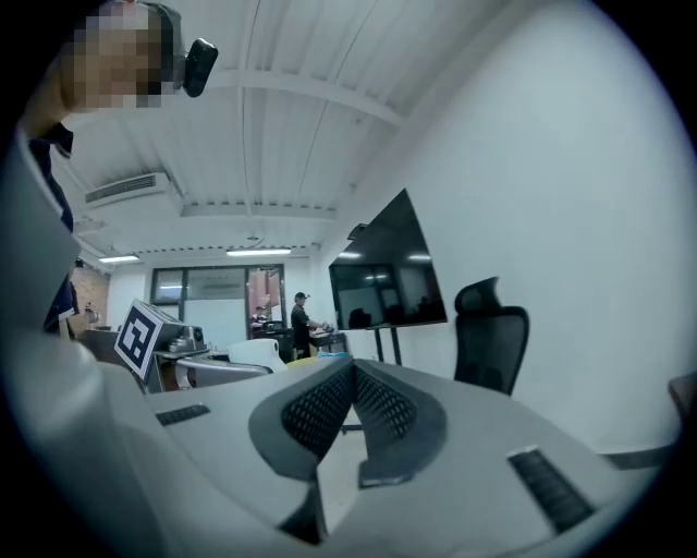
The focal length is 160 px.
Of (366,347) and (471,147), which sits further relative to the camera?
(366,347)

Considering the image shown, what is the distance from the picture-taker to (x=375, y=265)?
106.1cm

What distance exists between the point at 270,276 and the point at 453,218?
3.631 m

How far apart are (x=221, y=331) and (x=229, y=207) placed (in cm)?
250.8

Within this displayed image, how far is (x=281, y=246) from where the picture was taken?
348.3 centimetres

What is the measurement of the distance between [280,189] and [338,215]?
96.5 cm

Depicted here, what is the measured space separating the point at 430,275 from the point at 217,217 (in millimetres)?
2744

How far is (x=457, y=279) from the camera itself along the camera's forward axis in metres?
0.929

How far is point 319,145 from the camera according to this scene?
148.3 centimetres

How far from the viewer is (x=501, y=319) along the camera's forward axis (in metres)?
0.605

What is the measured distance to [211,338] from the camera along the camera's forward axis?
2714 millimetres

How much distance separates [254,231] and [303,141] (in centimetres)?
195.1

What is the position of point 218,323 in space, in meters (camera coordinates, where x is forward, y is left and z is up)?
(2.854, 2.783, -1.005)

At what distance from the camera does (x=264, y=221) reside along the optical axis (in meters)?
2.535

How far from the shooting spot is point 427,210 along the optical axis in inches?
43.45

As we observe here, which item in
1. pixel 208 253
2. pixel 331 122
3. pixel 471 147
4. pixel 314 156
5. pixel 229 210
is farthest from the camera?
pixel 208 253

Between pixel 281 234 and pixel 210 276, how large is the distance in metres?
1.922

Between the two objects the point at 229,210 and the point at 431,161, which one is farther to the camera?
the point at 229,210

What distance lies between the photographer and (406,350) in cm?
133.1

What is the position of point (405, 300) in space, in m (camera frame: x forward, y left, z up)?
(0.823, -0.285, -0.128)

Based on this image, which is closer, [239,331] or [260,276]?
[239,331]

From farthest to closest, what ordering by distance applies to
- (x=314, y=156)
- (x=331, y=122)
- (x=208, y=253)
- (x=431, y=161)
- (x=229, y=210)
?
(x=208, y=253)
(x=229, y=210)
(x=314, y=156)
(x=331, y=122)
(x=431, y=161)

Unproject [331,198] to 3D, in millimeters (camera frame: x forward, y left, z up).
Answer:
(2354, 286, 1160)
